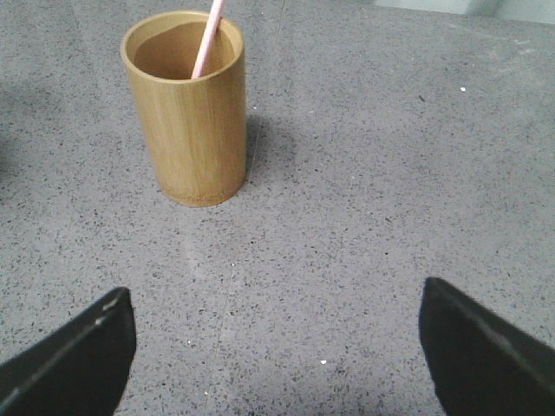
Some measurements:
- Shift needed to aim at the bamboo cylinder, excluding any forward motion, in centimeters?
- 5.7 cm to the left, then 1.9 cm up.
- In the wrist view, how should the gripper be shifted to sit in line with the thin pale pink chopstick, in centimeters?
- 4.6 cm to the left, then 8.4 cm up.
- What is the projected distance from the fingertips to the bamboo cylinder along the approach direction, in centimeters?
- 18.2 cm.
- What is the projected distance from the fingertips to the thin pale pink chopstick along the approach direction, in centimeters?
- 22.3 cm.
